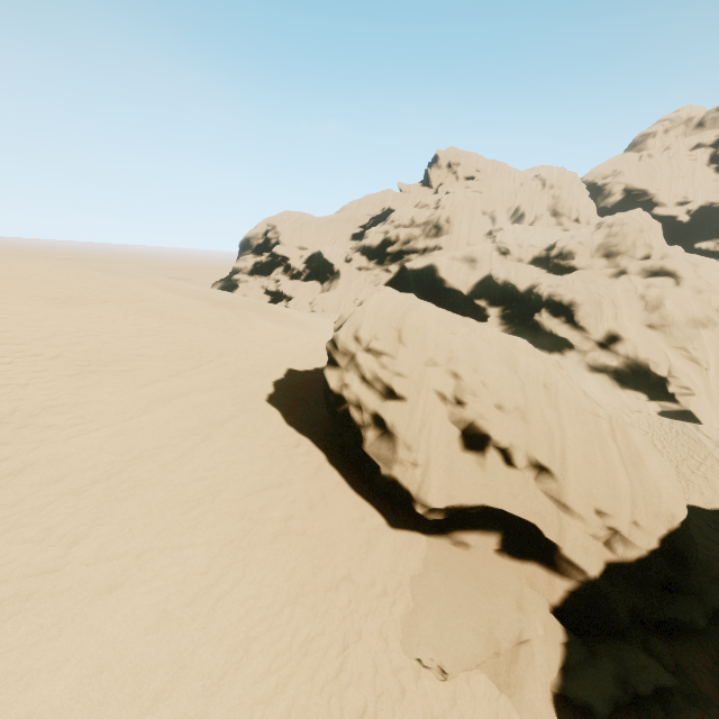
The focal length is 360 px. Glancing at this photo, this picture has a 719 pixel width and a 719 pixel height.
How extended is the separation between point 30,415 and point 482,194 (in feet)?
166

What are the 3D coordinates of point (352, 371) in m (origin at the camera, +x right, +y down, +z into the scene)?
(-0.18, 0.30, 9.07)

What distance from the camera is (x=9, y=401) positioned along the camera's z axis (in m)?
7.04

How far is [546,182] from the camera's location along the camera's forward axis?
167ft

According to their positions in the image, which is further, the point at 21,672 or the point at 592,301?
the point at 592,301

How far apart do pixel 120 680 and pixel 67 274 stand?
1857cm

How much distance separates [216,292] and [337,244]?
37226 mm

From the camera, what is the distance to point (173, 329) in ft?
45.1

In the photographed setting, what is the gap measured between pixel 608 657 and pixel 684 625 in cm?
284

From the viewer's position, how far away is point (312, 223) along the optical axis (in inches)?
2514

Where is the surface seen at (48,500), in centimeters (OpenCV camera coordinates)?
(-473, 215, 548)

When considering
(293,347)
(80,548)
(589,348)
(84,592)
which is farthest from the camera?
(589,348)

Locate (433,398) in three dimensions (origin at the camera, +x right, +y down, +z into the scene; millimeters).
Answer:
(1685, 888, 8234)

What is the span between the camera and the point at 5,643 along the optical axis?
12.8 feet

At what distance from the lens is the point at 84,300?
13.9 meters

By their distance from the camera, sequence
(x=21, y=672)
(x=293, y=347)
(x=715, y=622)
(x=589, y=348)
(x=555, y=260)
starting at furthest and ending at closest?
(x=555, y=260)
(x=589, y=348)
(x=293, y=347)
(x=715, y=622)
(x=21, y=672)

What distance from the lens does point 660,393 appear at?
19719 millimetres

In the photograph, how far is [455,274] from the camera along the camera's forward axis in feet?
128

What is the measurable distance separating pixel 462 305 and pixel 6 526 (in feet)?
124

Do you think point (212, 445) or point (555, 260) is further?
point (555, 260)

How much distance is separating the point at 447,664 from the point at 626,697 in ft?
10.4

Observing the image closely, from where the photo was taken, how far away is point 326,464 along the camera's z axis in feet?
29.5

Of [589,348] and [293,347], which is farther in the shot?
[589,348]
